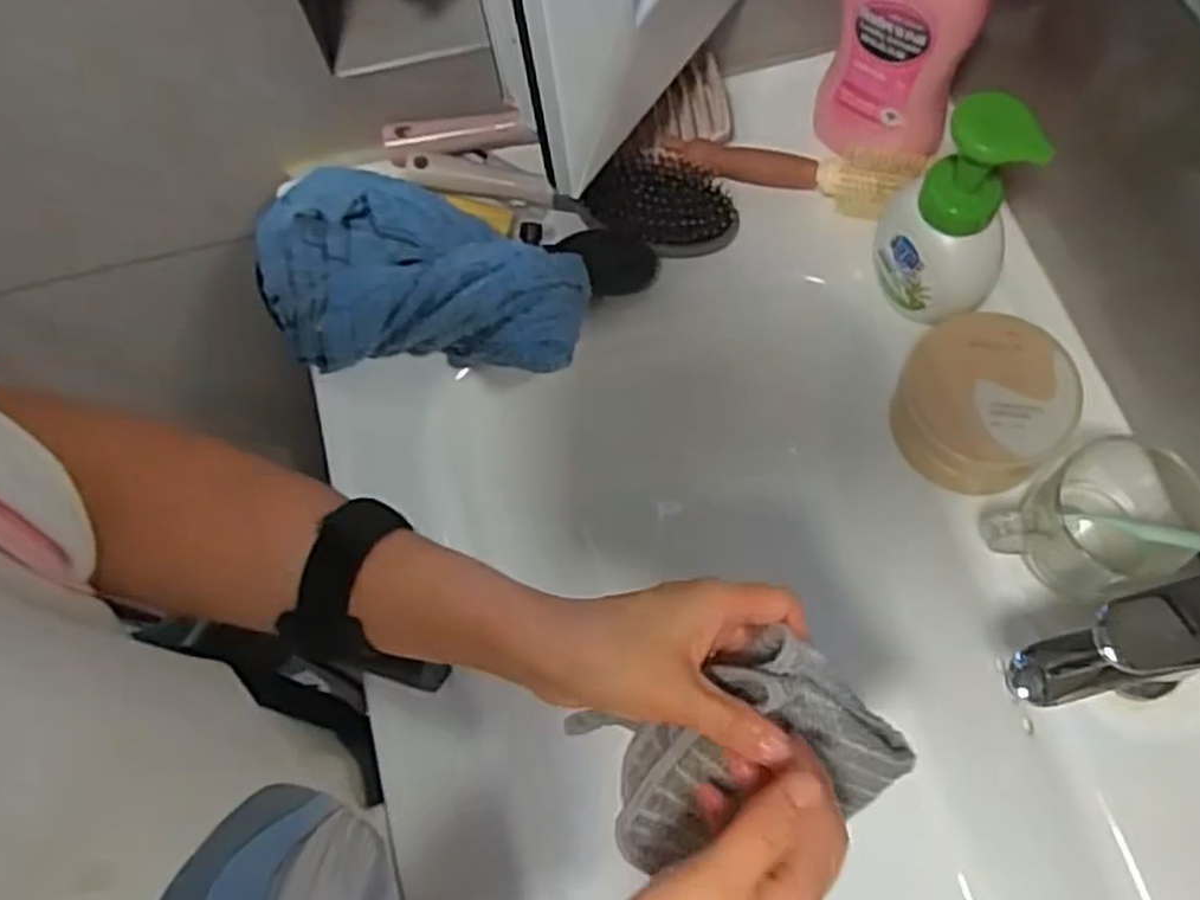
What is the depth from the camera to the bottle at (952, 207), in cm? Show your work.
Opposite edges: (1029, 107), (895, 309)
Actual size across the view: about 15.0 cm
Size in pixels = sqrt((1029 - 895)^2 + (309 - 107)^2) = 242 px
Focal length: about 880 px
Distance from the camera = focal length * actual size / size in pixels = 880 * 15.0 / 242 = 54.5 cm
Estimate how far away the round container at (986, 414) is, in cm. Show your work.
Opposite edges: (890, 403), (1083, 403)
Actual size across the view: about 12.4 cm
Size in pixels = 1083 - 890 = 193 px
Distance from the camera = focal length * actual size / size in pixels = 880 * 12.4 / 193 = 56.5 cm
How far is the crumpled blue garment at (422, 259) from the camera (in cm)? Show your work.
Opposite edges: (254, 269), (587, 269)
Actual size across the view: about 22.0 cm
Size in pixels = 587 - 254 = 333 px
Distance from the camera = focal length * actual size / size in pixels = 880 * 22.0 / 333 = 58.1 cm
